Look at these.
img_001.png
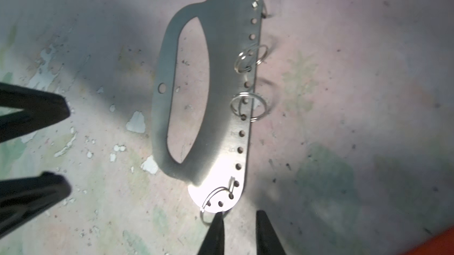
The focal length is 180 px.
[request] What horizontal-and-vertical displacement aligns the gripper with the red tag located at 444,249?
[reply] right: 96 mm; down: 1 mm
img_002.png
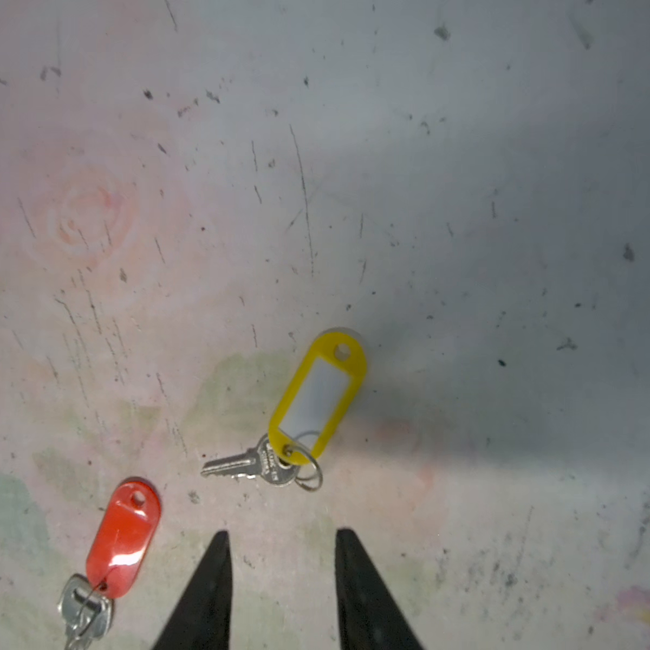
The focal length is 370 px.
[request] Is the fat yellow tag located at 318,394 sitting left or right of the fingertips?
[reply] right
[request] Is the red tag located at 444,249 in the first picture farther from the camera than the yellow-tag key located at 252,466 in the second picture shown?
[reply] no
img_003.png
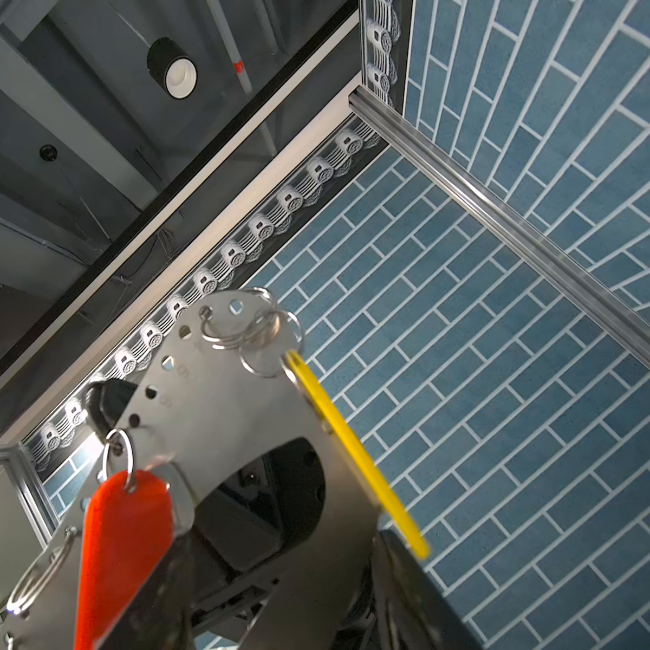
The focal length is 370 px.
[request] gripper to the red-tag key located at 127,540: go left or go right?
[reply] left
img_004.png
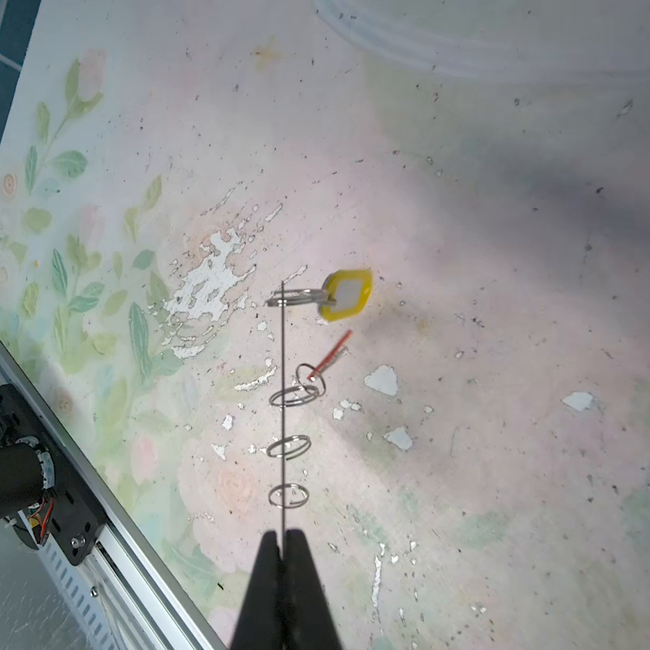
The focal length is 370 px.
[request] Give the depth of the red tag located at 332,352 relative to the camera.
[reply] 249 mm
